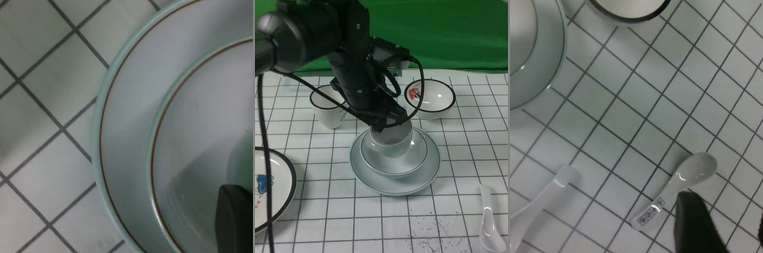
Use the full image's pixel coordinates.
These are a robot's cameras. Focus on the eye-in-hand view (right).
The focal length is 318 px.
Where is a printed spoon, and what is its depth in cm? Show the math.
Pixel: (678, 186)
Endpoints: (632, 227), (712, 155)
Size in the image = √((712 - 632)² + (227 - 155)²) = 108 px
Real size ≈ 13.2 cm
Depth = focal length · real size / size in the image = 318 · 13.2 / 108 = 38.9 cm
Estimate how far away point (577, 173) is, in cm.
37.7
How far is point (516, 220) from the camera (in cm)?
35.4
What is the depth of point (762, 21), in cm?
46.2
